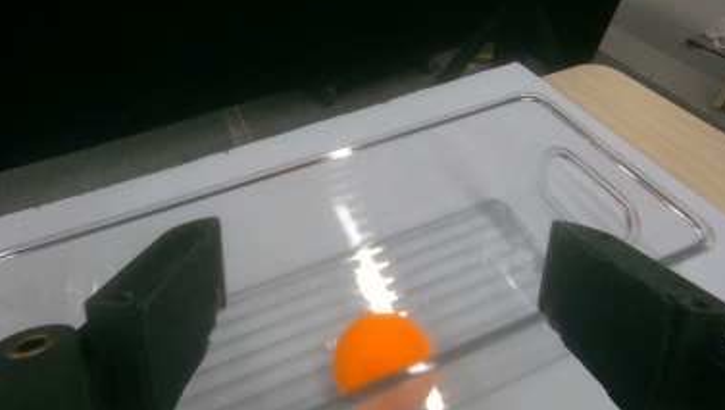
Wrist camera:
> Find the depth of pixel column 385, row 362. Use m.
0.158 meters
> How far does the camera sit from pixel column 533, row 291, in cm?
21.3 centimeters
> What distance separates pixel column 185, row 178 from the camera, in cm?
27.4 centimeters
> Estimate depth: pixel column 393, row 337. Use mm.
162 millimeters
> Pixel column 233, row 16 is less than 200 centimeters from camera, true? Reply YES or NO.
YES
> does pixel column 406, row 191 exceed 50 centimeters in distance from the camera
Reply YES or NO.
NO
